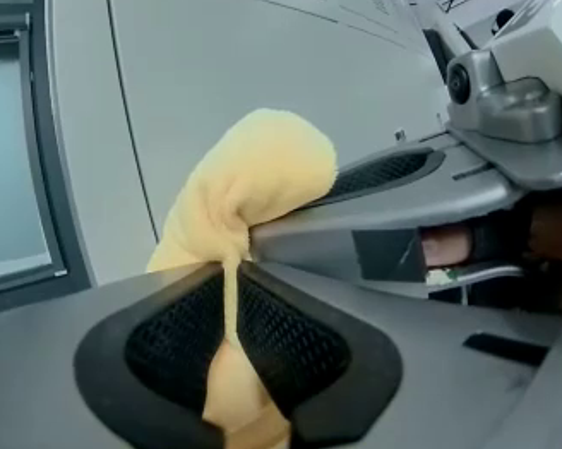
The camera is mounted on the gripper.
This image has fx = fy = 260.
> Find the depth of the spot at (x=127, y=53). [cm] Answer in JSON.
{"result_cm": 9.6}
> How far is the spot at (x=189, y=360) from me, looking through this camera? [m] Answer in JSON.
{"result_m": 0.094}
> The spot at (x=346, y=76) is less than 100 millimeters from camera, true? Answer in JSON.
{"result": false}
